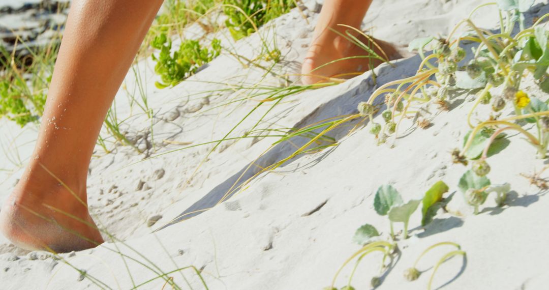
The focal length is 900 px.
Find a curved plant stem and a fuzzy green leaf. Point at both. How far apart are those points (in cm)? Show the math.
Curved plant stem: at (500, 123), depth ≈ 128.8 cm
Fuzzy green leaf: at (482, 144), depth ≈ 130.4 cm
Difference in the image plane ≈ 3.8 cm
Depth difference = 130.4 - 128.8 = 1.6 cm
Distance = sqrt(difference in the image plane^2 + depth difference^2) = sqrt(3.8^2 + 1.6^2) = 4.1 cm
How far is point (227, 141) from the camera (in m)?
1.902
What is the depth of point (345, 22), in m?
1.939
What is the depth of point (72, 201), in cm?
163.6
